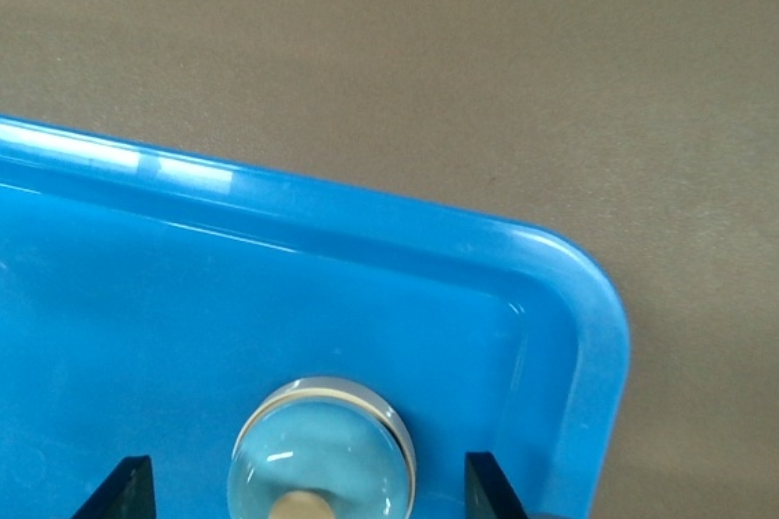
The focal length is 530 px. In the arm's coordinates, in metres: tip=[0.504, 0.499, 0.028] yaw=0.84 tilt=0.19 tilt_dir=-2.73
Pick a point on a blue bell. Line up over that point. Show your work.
Blue bell: pixel (321, 496)
Spot straight below the gripper: (309, 463)
Offset right in the image ≈ 0.006 m
Offset up in the image ≈ -0.005 m
Image right, in the arm's axes = (cos(yaw), sin(yaw)) = (cos(0.84), sin(0.84)) = (0.667, 0.745)
Image up, in the arm's axes = (-sin(yaw), cos(yaw)) = (-0.745, 0.667)
Move = offset right · image right + offset up · image up = 0.006 · (0.667, 0.745) + (-0.005) · (-0.745, 0.667) = (0.008, 0.001) m
New position = tip + move = (0.504, 0.499) + (0.008, 0.001) = (0.512, 0.500) m
Length of the move = √(0.008² + 0.001²) = 0.008 m
Lined up before moving (within 0.02 m)? 0.008 < 0.02, so yes
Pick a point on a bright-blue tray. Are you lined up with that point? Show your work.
Bright-blue tray: pixel (312, 281)
Spot straight below the gripper: (309, 463)
Offset right in the image ≈ -0.003 m
Offset up in the image ≈ 0.055 m
Image right, in the arm's axes = (cos(yaw), sin(yaw)) = (cos(0.84), sin(0.84)) = (0.667, 0.745)
Image up, in the arm's axes = (-sin(yaw), cos(yaw)) = (-0.745, 0.667)
Move = offset right · image right + offset up · image up = -0.003 · (0.667, 0.745) + 0.055 · (-0.745, 0.667) = (-0.043, 0.034) m
New position = tip + move = (0.504, 0.499) + (-0.043, 0.034) = (0.461, 0.533) m
Length of the move = √((-0.043)² + 0.034²) = 0.055 m
Lined up (within 0.02 m)? 0.055 ≥ 0.02, so no
